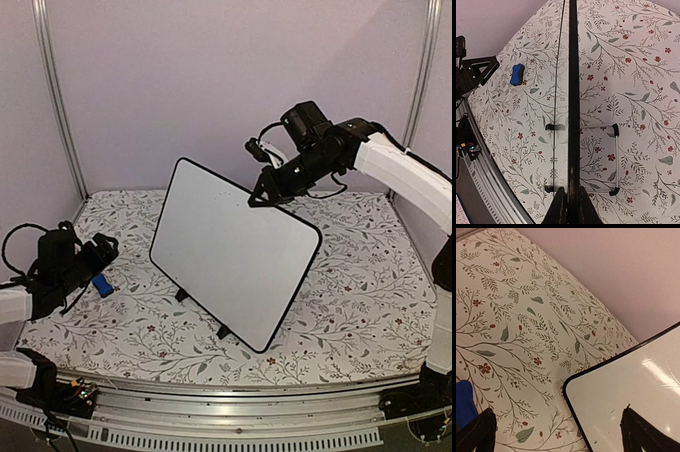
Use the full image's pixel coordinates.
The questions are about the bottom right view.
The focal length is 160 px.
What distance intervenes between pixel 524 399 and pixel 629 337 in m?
0.487

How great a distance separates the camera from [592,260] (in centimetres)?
44.2

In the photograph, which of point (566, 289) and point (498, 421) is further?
point (566, 289)

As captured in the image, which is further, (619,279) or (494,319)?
(619,279)

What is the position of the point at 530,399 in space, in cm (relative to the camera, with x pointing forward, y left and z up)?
(22.0, 5.4, -8.9)

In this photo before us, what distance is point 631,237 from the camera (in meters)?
0.364

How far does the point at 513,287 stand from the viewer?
28.7cm

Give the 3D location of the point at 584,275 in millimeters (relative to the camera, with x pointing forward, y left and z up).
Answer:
(486, -54, 207)

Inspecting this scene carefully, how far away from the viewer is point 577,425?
0.769 ft

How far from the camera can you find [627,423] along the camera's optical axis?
0.307 feet

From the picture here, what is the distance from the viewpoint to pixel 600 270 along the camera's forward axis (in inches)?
18.22

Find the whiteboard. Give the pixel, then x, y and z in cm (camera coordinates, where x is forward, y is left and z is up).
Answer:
[653, 382], at (24.0, -14.7, -7.3)

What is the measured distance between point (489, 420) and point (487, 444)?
1.8 centimetres

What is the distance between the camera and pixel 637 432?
0.080 meters

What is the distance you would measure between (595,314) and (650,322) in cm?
27.1

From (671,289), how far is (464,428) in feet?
1.999

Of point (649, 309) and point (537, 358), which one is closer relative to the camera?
point (537, 358)

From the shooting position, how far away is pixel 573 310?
0.397 meters
